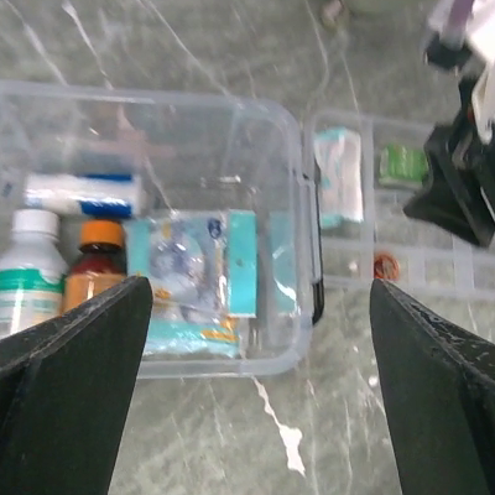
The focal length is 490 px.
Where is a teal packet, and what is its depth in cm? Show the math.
Location: (198, 256)
Opposite edges: (190, 212), (190, 353)
Size in pixels = 353 − 212 = 141 px
Actual size ≈ 10.2 cm
Depth = focal length × actual size ÷ size in pixels = 490 × 10.2 ÷ 141 = 35.4 cm
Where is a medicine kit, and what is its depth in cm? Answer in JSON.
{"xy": [214, 185], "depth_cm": 40.5}
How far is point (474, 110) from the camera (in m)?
0.274
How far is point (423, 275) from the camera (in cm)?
42.6
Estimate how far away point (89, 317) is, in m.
0.107
